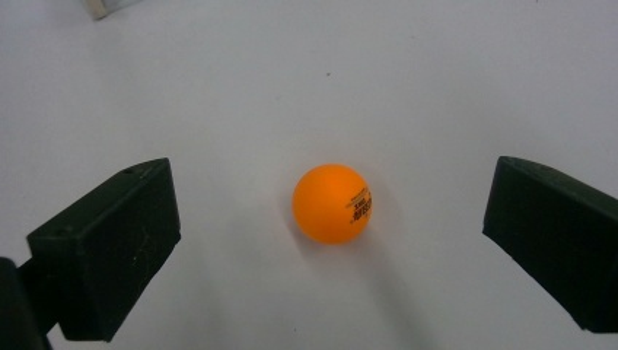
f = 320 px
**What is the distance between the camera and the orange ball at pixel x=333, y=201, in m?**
Around 0.143 meters.

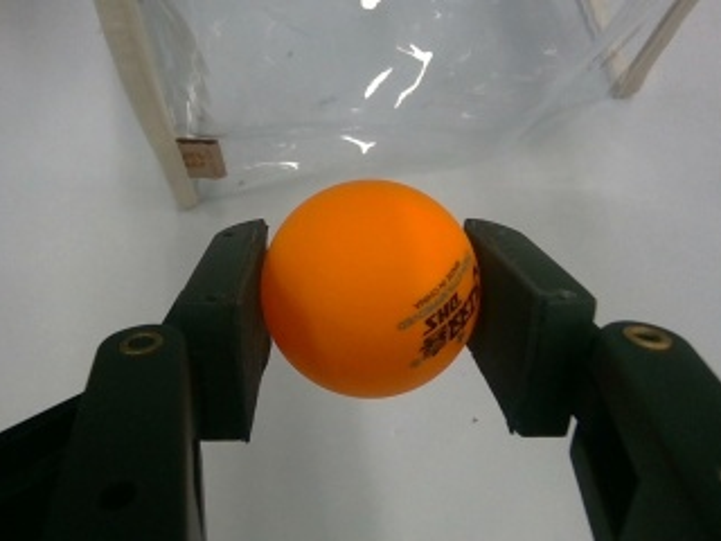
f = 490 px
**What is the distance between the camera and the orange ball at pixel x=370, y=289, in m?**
Around 0.086 meters.

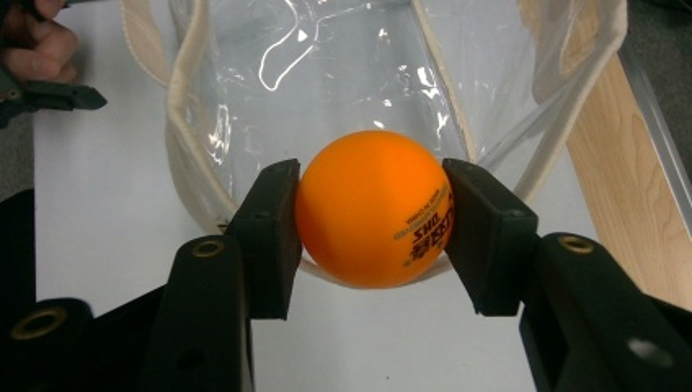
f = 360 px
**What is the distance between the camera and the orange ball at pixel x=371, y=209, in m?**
Around 0.086 meters.

